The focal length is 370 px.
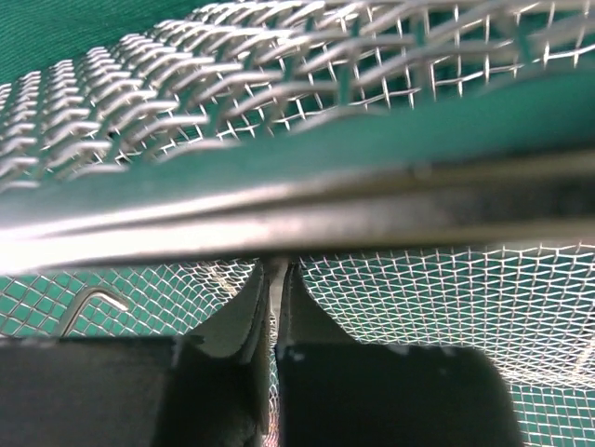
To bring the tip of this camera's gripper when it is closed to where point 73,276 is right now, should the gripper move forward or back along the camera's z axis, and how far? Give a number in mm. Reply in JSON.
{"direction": "back", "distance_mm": 26}

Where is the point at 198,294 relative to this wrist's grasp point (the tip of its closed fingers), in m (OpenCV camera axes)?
(-0.042, 0.015, 0.028)

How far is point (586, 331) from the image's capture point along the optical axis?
15.3cm

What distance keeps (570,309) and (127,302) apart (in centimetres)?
17.4

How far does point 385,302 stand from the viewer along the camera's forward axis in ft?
0.534

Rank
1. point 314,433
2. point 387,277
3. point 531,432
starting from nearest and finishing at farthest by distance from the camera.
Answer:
point 314,433 < point 387,277 < point 531,432

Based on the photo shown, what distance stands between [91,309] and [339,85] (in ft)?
0.371

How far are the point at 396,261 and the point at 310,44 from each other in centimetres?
8.5

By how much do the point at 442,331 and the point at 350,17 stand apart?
149 millimetres

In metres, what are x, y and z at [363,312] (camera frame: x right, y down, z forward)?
(0.033, 0.040, 0.175)

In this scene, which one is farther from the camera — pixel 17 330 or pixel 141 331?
pixel 141 331

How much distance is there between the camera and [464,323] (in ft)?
0.544

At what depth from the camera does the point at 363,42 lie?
76 mm

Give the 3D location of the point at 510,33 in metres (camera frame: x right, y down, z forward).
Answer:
(0.042, -0.038, 0.070)

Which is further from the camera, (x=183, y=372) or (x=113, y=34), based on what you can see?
(x=113, y=34)

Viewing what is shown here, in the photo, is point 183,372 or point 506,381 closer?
point 183,372

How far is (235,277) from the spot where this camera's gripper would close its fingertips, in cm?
3.1

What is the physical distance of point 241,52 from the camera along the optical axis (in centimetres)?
8.2

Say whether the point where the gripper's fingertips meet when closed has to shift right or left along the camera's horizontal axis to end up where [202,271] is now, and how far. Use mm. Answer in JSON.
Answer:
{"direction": "left", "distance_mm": 38}

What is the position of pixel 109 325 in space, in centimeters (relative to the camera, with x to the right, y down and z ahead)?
(-7.0, 3.7, 13.6)

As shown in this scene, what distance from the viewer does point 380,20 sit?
7.2 centimetres

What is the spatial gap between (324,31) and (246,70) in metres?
0.020

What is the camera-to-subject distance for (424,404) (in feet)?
0.097

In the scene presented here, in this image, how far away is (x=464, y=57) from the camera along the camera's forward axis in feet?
0.245

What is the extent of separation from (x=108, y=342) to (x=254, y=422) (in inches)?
1.68

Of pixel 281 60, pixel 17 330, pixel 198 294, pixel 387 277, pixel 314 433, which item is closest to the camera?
pixel 314 433

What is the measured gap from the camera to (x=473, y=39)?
0.072 metres
